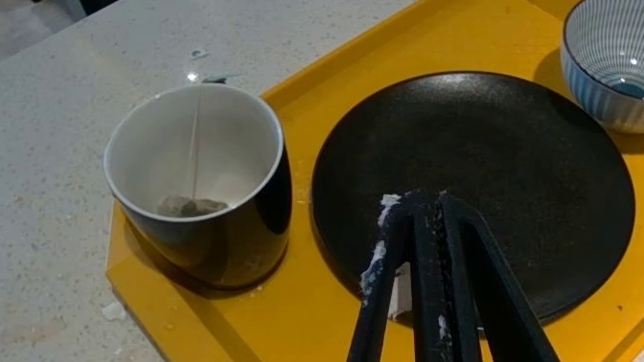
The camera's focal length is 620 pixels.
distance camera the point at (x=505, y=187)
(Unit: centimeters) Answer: 40.8 cm
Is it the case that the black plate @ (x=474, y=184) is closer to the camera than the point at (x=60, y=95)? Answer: yes
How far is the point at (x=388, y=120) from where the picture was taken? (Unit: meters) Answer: 0.444 m
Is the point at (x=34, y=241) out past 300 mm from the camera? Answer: yes
